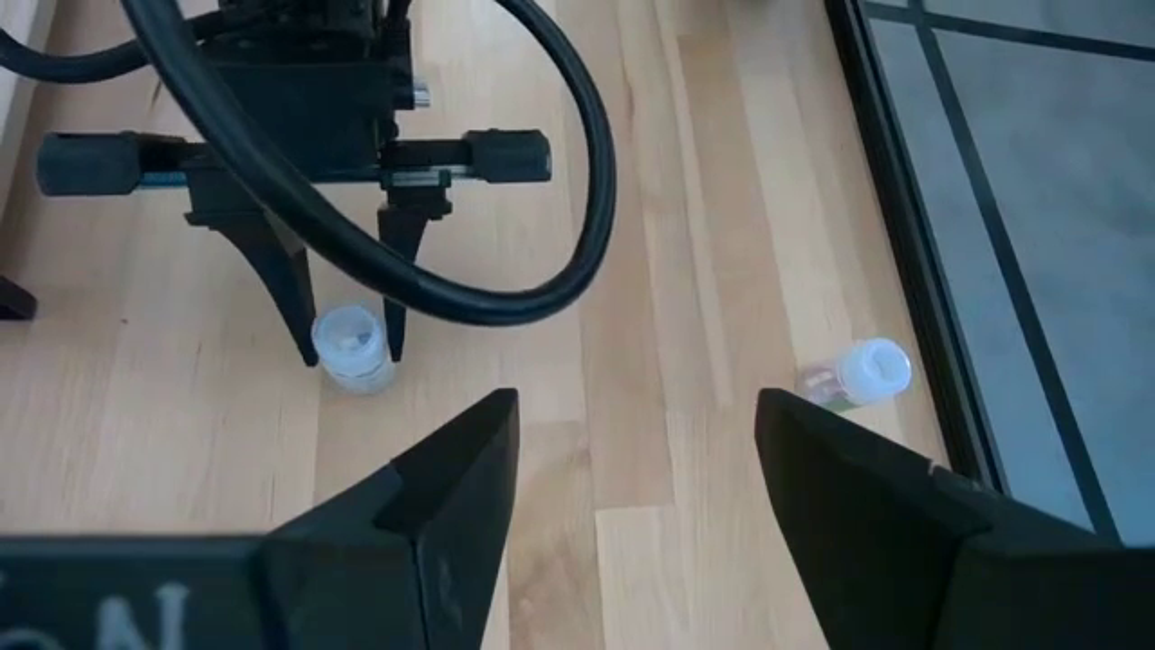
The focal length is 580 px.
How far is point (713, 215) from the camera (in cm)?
40.3
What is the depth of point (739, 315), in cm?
38.1
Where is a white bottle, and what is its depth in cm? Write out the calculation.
Position in the image: (859, 378)
Endpoints: (844, 354), (867, 403)
Size in pixels = √((867 − 844)² + (403 − 354)²) = 54 px
Physical size ≈ 3.0 cm
Depth = focal length × physical size ÷ size in pixels = 580 × 3.0 ÷ 54 = 32.2 cm
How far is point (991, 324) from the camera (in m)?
1.626
